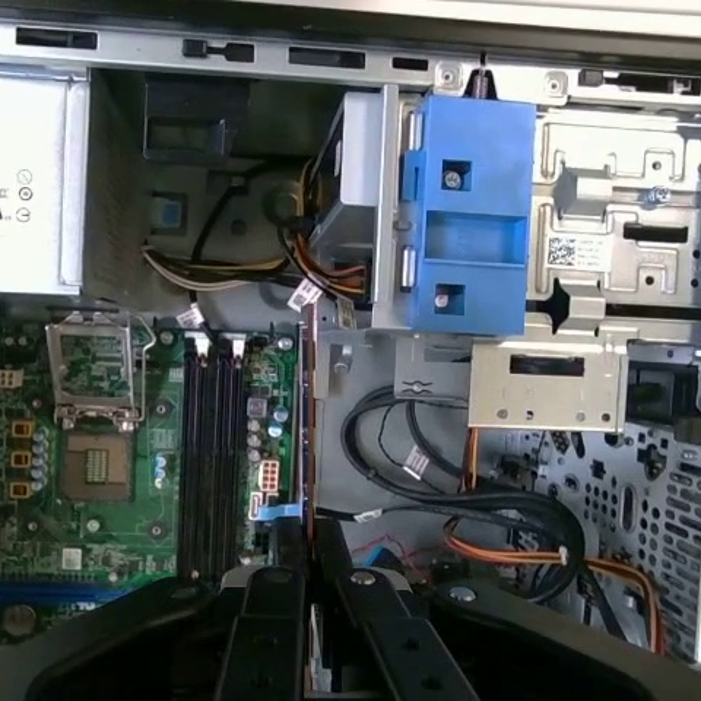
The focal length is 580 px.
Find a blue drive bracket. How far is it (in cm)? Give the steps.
Location: (469, 174)
Edge pixels: (459, 331), (472, 100)
Size in the image = √((472 − 459)² + (331 − 100)²) = 231 px
True size ≈ 8.1 cm
Depth = focal length × true size / size in the image = 580 × 8.1 / 231 = 20.3 cm
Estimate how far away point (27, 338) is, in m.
0.345
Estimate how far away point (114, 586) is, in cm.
35.4
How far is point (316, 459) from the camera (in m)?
0.373
